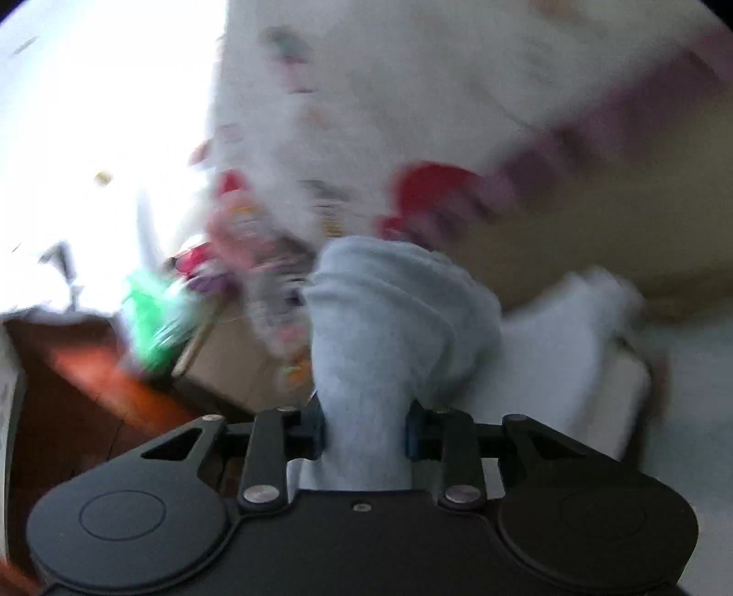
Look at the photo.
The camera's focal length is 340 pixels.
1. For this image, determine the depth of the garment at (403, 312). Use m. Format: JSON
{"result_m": 0.119}
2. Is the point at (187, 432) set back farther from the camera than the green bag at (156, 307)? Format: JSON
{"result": false}
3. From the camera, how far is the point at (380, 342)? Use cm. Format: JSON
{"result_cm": 11.2}
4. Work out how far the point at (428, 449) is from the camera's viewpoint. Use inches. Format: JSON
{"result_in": 3.6}
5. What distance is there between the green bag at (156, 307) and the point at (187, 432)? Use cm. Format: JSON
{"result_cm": 70.0}
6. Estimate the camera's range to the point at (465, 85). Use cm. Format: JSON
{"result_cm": 20.1}
